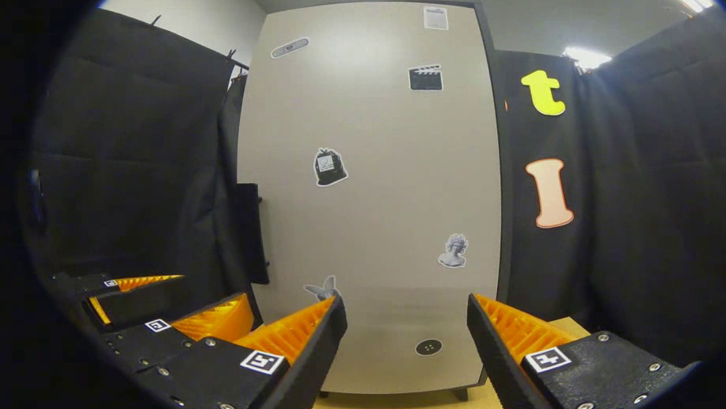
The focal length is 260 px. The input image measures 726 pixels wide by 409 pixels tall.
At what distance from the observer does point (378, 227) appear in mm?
333

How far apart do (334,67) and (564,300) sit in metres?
1.14

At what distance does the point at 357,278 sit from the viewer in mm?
343

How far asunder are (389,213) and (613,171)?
0.99m

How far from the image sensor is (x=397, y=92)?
31.1 cm

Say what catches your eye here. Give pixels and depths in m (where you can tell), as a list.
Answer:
- handle (248, 232)
- door (380, 210): 0.330 m

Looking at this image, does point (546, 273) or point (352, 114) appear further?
point (546, 273)

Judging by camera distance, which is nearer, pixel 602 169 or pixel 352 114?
pixel 352 114

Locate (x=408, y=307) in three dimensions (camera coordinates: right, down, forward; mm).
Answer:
(61, 172, 336)

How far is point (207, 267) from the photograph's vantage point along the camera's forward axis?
2.750ft

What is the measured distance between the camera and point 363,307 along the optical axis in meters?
0.35

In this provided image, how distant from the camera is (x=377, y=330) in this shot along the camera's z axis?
34.8 cm

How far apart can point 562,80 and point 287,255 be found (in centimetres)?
141.5

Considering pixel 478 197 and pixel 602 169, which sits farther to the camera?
pixel 602 169

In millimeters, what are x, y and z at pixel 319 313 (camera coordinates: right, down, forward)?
(-28, 73, 136)

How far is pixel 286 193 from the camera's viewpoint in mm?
345

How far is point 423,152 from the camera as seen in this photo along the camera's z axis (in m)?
0.32

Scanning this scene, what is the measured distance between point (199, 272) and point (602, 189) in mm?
1637
